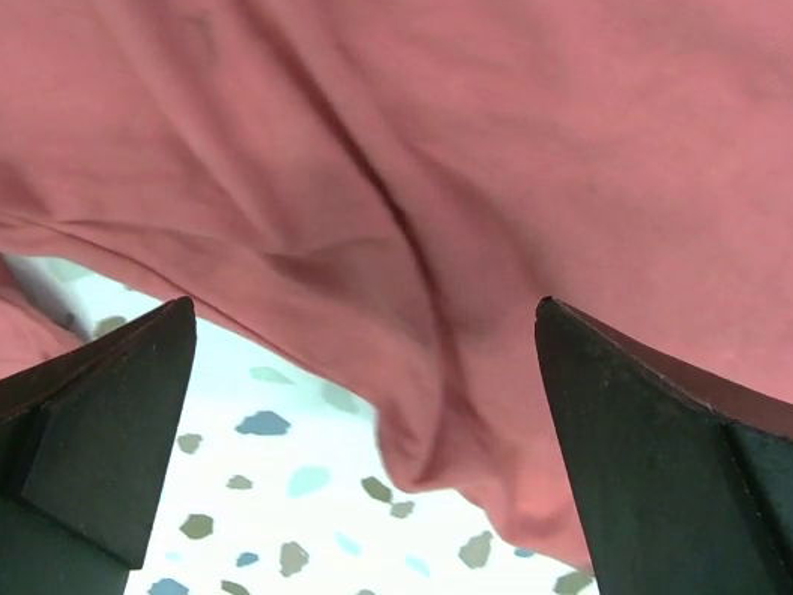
fingertips to the pink t-shirt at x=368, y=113 along approach axis = 0.047 m
the pink t-shirt offset left or right of the gripper = right by 0.001 m
